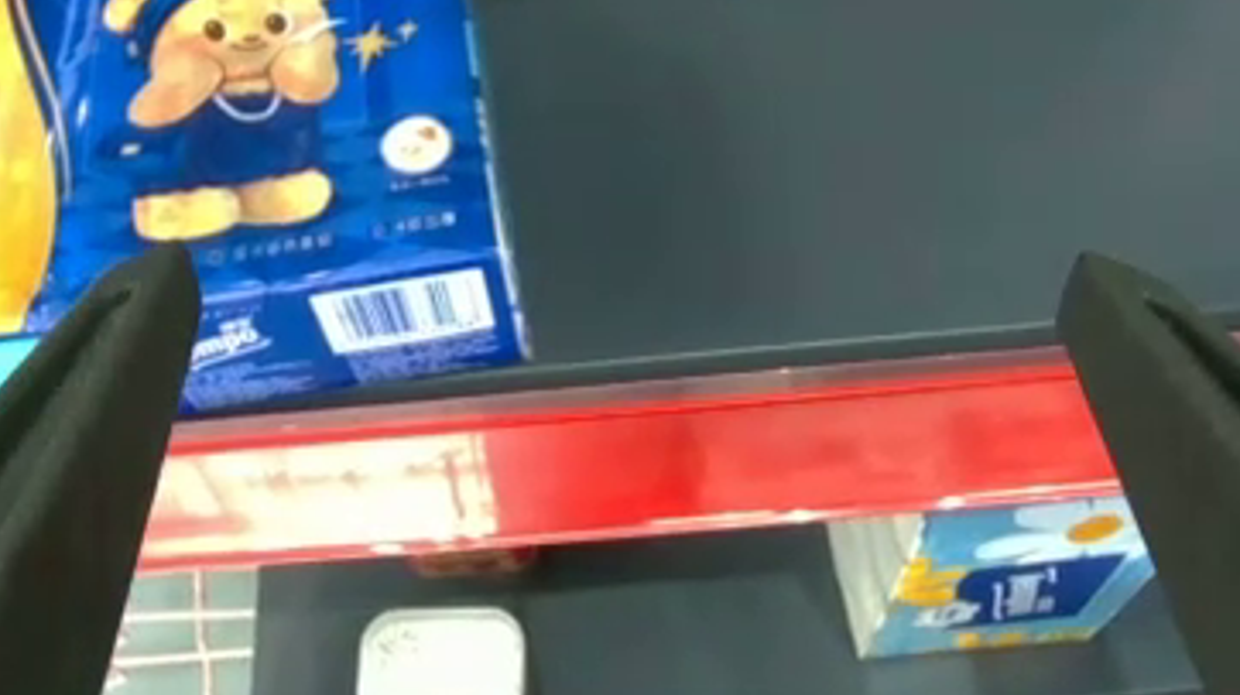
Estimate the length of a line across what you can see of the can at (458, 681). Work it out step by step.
True size ≈ 8.7 cm
Edge pixels: (357, 681), (525, 681)
Size in pixels = 525 - 357 = 168 px
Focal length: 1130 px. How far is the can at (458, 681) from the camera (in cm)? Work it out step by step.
Distance = focal length · true size / size in pixels = 1130 · 8.7 / 168 = 58.5 cm
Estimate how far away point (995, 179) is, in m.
0.308
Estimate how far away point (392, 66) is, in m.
0.271
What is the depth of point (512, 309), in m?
0.260
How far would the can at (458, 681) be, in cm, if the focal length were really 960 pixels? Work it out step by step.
Distance = focal length · true size / size in pixels = 960 · 8.7 / 168 = 49.7 cm
